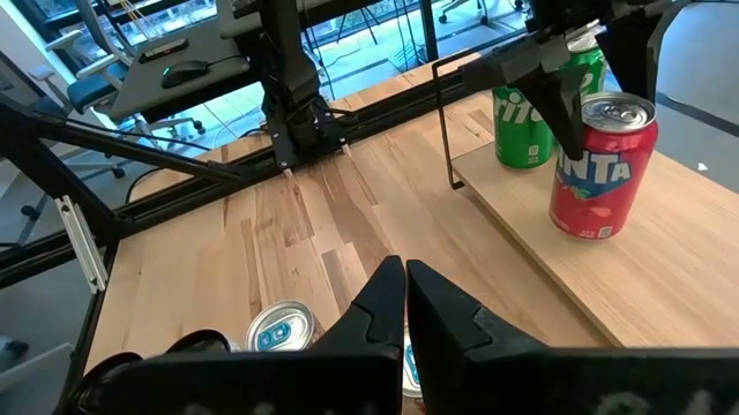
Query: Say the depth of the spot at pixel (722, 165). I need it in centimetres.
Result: Around 149.9 centimetres.
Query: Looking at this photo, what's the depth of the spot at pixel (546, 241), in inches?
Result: It's 14.8 inches away.
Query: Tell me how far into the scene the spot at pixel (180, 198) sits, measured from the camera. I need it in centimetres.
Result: Depth: 65.5 centimetres.
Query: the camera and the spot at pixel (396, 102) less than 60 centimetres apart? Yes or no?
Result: No.
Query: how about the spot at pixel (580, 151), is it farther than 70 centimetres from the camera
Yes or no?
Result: No.
